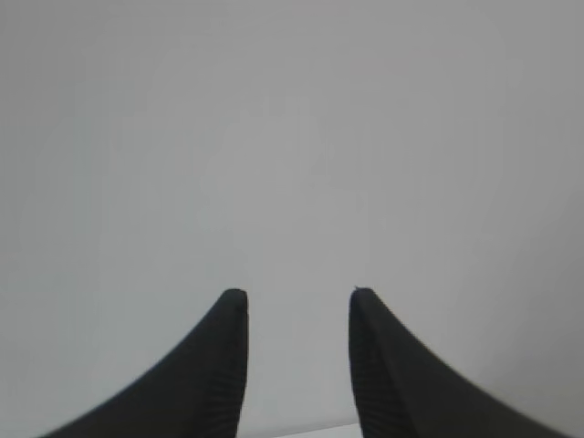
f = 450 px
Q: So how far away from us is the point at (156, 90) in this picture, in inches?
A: 22.1 inches.
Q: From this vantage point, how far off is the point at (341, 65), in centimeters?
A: 59.2 centimeters.
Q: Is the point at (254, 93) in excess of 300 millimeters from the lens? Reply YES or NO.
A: YES.
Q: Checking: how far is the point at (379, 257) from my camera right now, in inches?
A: 26.1 inches.
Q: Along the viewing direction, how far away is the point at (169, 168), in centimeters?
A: 58.7 centimeters.
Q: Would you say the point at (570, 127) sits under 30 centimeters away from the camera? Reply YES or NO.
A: NO.
